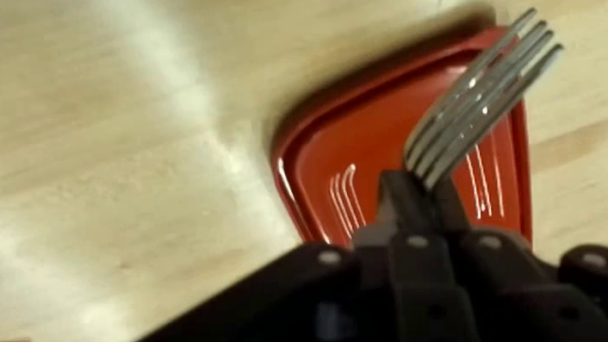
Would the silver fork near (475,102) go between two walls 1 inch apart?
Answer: yes
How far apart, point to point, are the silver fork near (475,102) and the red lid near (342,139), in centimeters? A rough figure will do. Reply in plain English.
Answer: The direct distance between the silver fork near (475,102) and the red lid near (342,139) works out to 10 centimeters.
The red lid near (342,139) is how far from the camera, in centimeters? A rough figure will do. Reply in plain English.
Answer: The depth of the red lid near (342,139) is 26 centimeters.
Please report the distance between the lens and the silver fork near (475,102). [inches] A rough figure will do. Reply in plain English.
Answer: The range from the camera to the silver fork near (475,102) is 6 inches.
